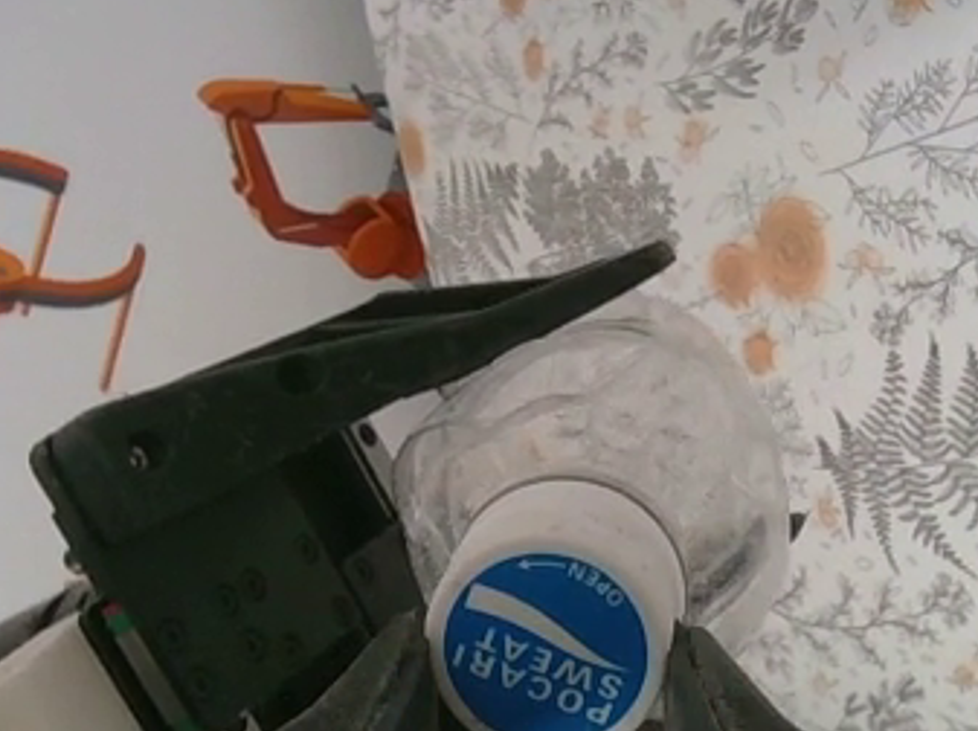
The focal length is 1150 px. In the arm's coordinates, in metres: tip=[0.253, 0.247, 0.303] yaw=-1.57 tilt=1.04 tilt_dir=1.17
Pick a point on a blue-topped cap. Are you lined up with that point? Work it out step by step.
Blue-topped cap: at (552, 633)
Where the gripper would land if lowered straight down: right of the image
Error right in the image ≈ 0.009 m (measured in the arm's xy plane; from this camera angle, the point appears left of the landing spot)
Error up in the image ≈ 0.009 m
Image right, in the arm's axes = (cos(yaw), sin(yaw)) = (cos(-1.57), sin(-1.57)) = (0.001, -1.000)
Image up, in the arm's axes = (-sin(yaw), cos(yaw)) = (1.000, 0.001)
Move = error right × image right + error up × image up = 0.009 × (0.001, -1.000) + 0.009 × (1.000, 0.001) = (0.009, -0.009) m
Goal = tip + move = (0.253, 0.247) + (0.009, -0.009) = (0.262, 0.238) m
Length of the move = √(0.009² + (-0.009)²) = 0.013 m
Lined up (within 0.02 m)? 0.013 < 0.02, so yes
